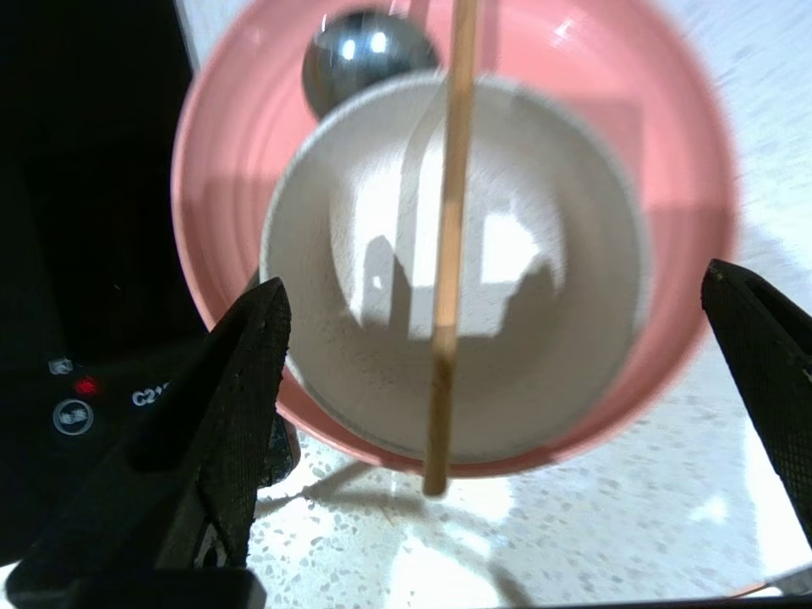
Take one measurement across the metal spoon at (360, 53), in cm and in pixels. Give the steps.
Actual span ≈ 4.7 cm
Opposite edges: (302, 78), (418, 29)
Apparent span = √((418 - 302)² + (78 - 29)²) = 126 px
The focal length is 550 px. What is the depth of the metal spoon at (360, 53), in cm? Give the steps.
Distance = focal length × actual span / apparent span = 550 × 4.7 / 126 = 20.5 cm
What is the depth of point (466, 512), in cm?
20.9
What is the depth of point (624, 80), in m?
0.211
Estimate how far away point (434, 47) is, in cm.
19.6
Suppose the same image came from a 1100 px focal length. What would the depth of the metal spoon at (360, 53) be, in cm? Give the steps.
Distance = focal length × actual span / apparent span = 1100 × 4.7 / 126 = 41.0 cm
